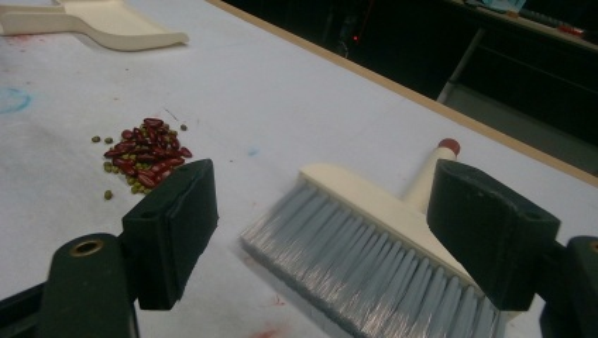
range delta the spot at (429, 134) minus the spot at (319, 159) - 9 centimeters.
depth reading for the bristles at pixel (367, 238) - 21 centimeters.
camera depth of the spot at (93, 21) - 40 centimeters.
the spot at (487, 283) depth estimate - 8 centimeters.
